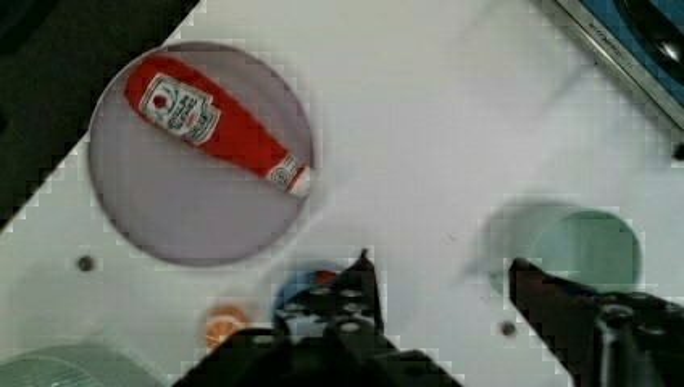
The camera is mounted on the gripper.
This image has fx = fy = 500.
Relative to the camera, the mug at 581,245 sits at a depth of 0.54 m.
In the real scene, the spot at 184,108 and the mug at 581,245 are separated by 0.44 m, point to point.
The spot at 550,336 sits 0.15 m from the camera.
